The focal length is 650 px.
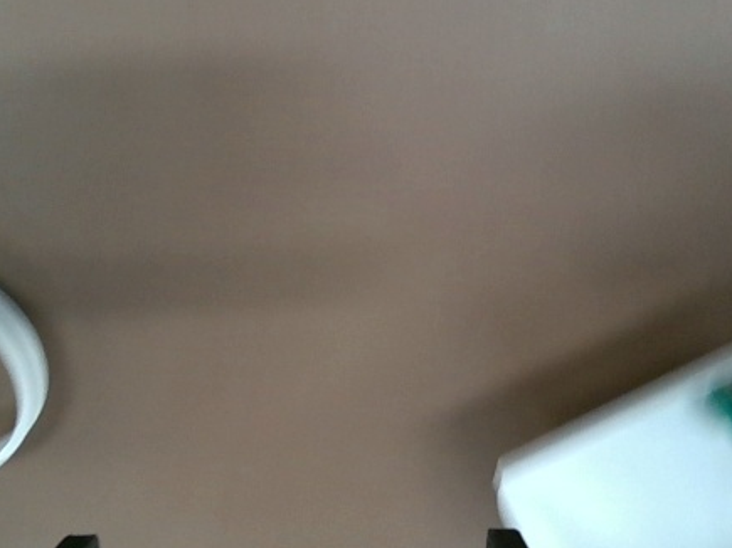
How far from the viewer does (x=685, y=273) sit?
42.0 centimetres

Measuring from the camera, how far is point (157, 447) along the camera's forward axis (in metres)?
0.454

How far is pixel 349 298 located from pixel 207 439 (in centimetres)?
14.9

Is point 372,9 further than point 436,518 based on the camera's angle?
No

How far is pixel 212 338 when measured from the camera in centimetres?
42.0

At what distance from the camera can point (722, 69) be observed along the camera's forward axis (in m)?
0.368

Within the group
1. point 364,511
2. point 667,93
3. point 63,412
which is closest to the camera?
point 667,93

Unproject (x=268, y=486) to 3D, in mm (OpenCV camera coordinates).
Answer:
(-72, 157, 473)

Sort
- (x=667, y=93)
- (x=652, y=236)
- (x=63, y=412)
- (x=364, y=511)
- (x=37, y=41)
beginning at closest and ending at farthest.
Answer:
(x=37, y=41) → (x=667, y=93) → (x=652, y=236) → (x=63, y=412) → (x=364, y=511)

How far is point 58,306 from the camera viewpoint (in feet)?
1.328

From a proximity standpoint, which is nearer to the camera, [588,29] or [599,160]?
[588,29]

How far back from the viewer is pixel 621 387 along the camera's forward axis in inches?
17.92

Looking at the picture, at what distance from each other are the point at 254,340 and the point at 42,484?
202 millimetres

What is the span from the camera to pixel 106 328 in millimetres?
413

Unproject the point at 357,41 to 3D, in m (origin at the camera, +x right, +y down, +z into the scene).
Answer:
(-0.005, -0.123, 0.350)

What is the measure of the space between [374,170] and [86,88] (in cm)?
16.5

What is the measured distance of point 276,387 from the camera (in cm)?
43.8

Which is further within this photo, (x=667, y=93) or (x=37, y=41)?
(x=667, y=93)

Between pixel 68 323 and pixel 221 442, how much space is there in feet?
0.437

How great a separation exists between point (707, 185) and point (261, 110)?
26.5 cm

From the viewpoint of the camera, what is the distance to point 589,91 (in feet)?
1.209

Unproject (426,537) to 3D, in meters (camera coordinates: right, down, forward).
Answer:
(0.047, 0.206, 0.504)
